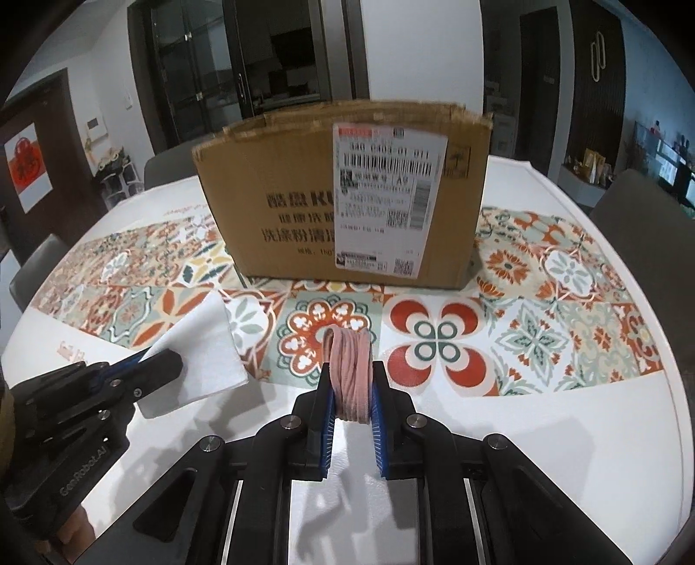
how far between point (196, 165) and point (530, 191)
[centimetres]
As the crow flies, point (196, 165) to point (530, 191) is 52.0 cm.
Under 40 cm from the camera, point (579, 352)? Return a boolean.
true
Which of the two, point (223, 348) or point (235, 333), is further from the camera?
Between point (223, 348) and point (235, 333), the object deeper in the scene is point (235, 333).
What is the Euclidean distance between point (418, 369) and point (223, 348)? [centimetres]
From point (418, 369) to point (223, 348) it is 13.5 cm.
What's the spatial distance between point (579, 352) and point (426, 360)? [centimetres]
The Euclidean distance from point (579, 352) to point (426, 360) measures 15.0 cm.
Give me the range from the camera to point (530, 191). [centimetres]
Measured from the camera, point (530, 191) is 39.0 cm away.
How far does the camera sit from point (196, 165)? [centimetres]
In camera coordinates, point (196, 165) has a depth of 17.8 cm.
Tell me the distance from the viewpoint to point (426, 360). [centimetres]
The range from the camera to point (426, 360) is 19.2 cm.
